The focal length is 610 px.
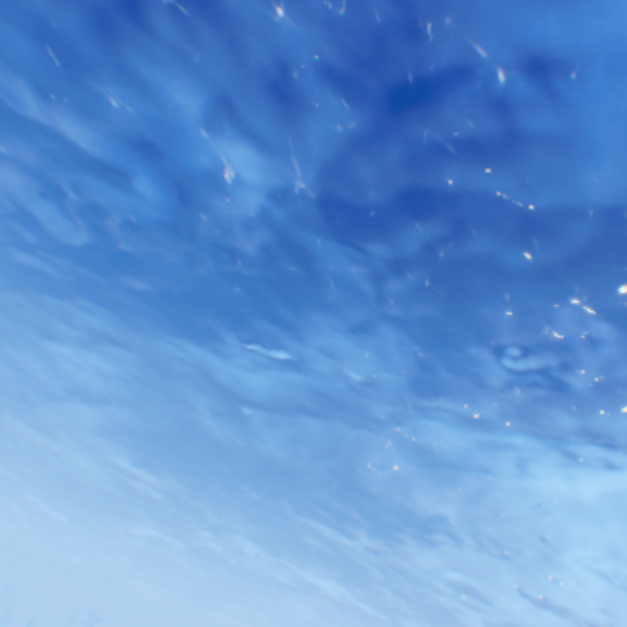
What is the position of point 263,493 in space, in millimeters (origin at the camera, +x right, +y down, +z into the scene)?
(-1789, 6896, 23883)

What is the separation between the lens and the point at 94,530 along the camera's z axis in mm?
45394

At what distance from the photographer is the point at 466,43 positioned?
7.02 meters

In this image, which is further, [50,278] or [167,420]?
[167,420]

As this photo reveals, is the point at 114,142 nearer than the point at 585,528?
Yes

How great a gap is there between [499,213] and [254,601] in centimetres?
4323

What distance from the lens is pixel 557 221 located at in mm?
8456

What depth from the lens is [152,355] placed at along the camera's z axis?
17.6m

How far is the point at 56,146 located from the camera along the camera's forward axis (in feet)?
38.6

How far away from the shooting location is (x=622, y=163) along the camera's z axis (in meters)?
7.36

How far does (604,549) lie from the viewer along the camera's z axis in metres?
16.3

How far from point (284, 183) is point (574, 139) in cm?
460

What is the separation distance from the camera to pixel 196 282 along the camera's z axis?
13.6 meters

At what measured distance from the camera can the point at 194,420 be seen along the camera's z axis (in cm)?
2041

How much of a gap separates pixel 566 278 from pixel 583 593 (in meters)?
15.1

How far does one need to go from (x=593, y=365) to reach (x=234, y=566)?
105 ft

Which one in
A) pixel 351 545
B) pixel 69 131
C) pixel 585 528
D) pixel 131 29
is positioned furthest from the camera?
pixel 351 545

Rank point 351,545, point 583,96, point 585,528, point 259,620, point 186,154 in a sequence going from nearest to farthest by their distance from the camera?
point 583,96 < point 186,154 < point 585,528 < point 351,545 < point 259,620

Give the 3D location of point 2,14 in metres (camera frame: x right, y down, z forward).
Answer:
(-4.61, -4.50, 9.71)

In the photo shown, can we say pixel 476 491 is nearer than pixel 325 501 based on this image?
Yes

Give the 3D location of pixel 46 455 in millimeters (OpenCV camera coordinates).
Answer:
(-13061, 7048, 32130)

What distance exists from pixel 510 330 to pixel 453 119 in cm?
436

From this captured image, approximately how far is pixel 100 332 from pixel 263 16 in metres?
11.9
